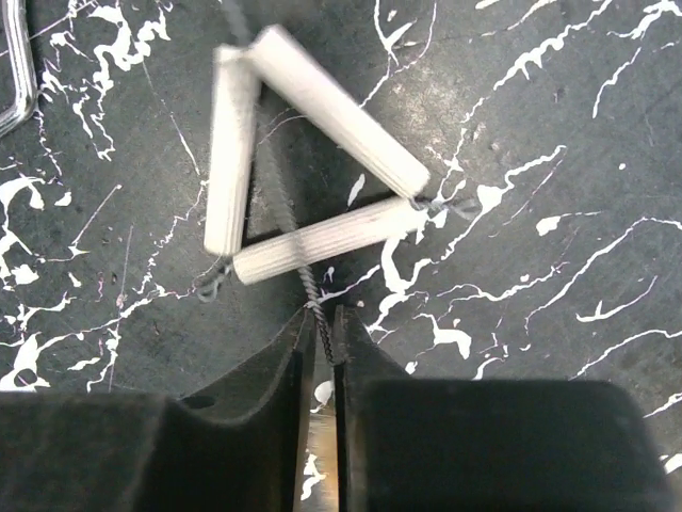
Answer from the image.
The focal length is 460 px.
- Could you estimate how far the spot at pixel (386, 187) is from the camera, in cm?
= 13
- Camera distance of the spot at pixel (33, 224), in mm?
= 139
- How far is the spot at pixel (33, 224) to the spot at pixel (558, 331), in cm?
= 17
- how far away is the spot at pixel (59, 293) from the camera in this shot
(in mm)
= 148
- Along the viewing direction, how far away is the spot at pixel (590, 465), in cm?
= 3
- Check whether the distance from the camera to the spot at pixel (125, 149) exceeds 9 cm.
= Yes
